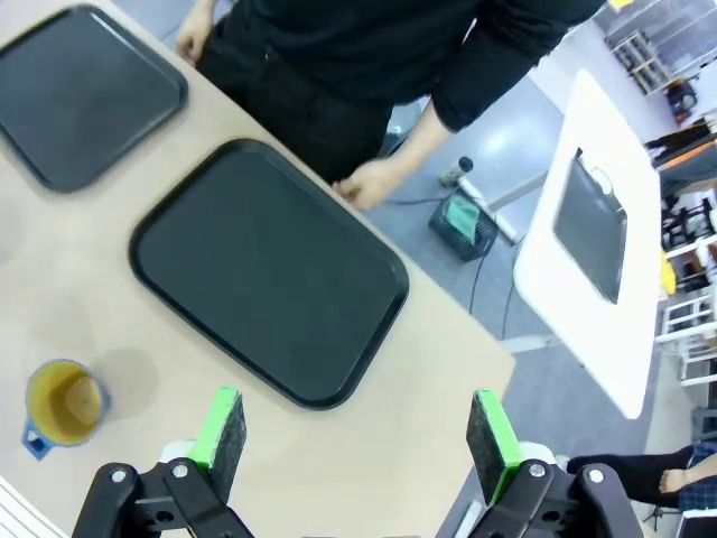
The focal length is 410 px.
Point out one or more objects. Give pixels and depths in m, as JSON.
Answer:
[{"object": "white side table", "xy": [588, 247], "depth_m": 0.928}, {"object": "mug", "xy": [65, 404], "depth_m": 0.351}]

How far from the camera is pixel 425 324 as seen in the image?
1.995 ft

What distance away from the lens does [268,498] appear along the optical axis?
0.437 m

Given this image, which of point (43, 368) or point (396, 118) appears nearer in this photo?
point (43, 368)

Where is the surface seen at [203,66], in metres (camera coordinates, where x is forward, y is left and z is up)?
(0.630, 0.285, 0.385)

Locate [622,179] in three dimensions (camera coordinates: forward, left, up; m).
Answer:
(1.185, -0.924, 0.345)

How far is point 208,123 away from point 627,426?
9.391ft

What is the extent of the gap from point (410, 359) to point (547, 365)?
5.311 feet

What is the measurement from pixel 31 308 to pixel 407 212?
157.1 centimetres

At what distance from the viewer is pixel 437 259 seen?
1789 mm

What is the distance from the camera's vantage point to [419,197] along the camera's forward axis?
1.839 meters

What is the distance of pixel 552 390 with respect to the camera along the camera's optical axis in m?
1.868

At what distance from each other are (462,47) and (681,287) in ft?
12.592

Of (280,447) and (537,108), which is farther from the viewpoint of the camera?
(537,108)

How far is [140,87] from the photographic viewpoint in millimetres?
490

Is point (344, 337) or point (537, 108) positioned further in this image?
point (537, 108)

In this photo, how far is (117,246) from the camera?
0.434 meters

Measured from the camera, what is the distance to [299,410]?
487 millimetres
